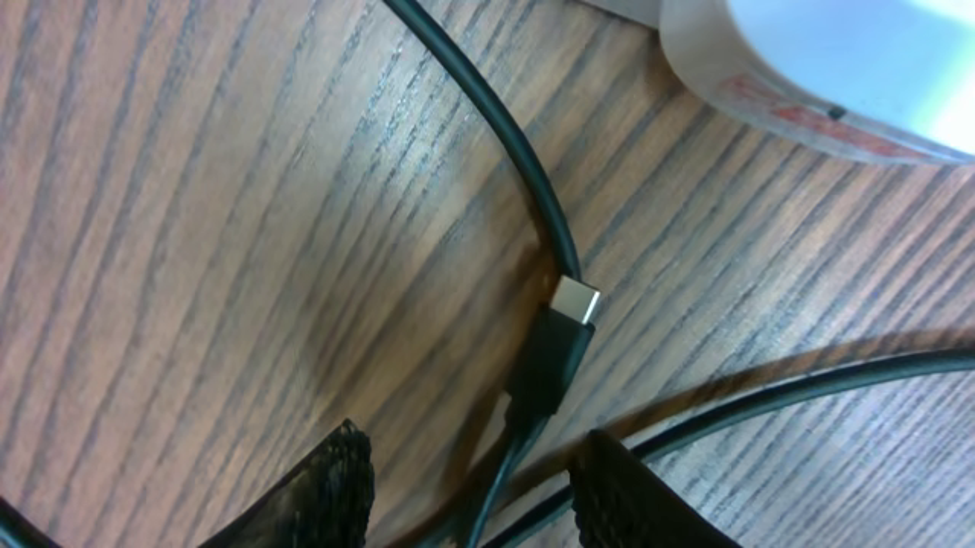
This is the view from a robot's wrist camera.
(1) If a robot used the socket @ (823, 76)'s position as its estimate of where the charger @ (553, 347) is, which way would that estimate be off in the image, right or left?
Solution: right
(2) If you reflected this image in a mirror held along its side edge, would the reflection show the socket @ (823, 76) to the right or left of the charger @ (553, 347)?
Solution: left
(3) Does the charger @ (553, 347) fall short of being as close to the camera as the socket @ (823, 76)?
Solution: yes
